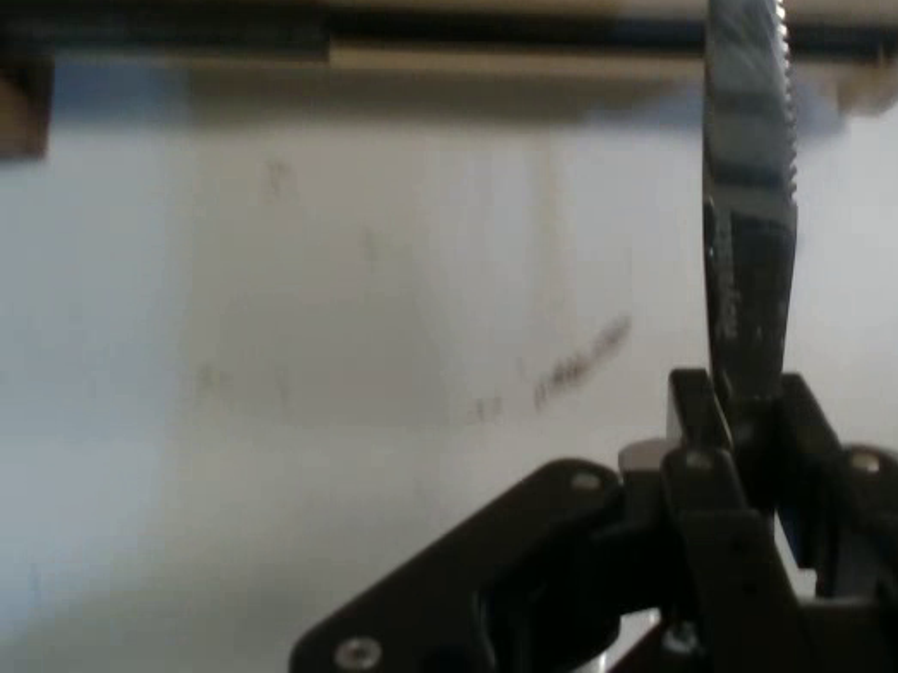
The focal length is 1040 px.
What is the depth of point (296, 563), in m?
0.345
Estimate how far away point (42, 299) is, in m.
0.350
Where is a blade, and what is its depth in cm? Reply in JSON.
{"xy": [749, 208], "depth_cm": 17.1}
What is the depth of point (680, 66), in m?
0.352
